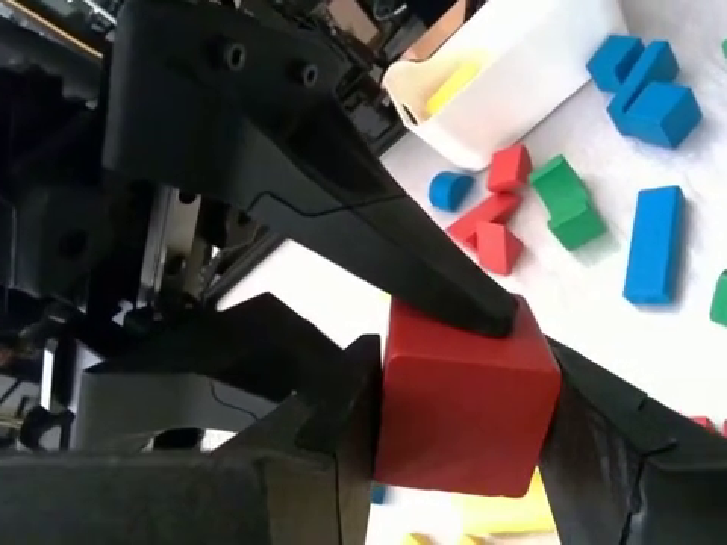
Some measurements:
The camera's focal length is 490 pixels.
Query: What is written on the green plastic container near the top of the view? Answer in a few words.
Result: The container is white, not green, and no writing is visible on it.
Query: What distance separates the surface at (674, 141) from the red cube block at (465, 400)?
Result: Looks like 31.8 cm.
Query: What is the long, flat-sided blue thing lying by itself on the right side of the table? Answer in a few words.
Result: A rectangular toy block.
Query: Which is the more faraway one, the red cube block at (465, 400) or the surface at (714, 121)?
Result: The surface at (714, 121) lies farther out.
Query: I wonder if the surface at (505, 297) is further away from the camera than the surface at (570, 194). Return a boolean.
Result: False
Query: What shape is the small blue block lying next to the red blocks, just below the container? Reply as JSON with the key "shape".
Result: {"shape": "half-cylinder"}
